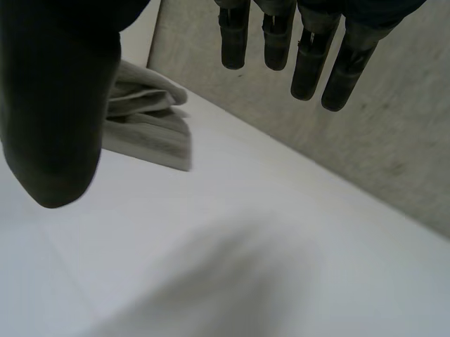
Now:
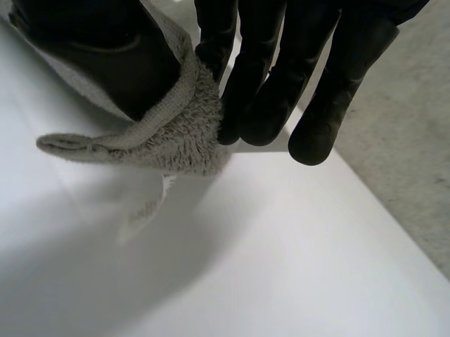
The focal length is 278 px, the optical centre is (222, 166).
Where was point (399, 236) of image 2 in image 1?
out of view
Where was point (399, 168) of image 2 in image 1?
out of view
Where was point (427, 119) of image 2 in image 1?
out of view
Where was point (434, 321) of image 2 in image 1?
out of view
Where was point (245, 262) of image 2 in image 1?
out of view
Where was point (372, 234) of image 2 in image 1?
out of view
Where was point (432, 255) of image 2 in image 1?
out of view
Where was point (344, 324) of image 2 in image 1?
out of view
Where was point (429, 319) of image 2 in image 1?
out of view
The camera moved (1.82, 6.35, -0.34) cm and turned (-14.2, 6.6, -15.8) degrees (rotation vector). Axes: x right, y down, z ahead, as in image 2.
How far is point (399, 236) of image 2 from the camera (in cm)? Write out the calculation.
Match in image 1: out of view, so can't triangulate
Depth by eye ≈ 50.1 cm
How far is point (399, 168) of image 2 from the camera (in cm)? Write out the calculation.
Match in image 1: out of view, so can't triangulate
Depth by eye ≈ 53.6 cm
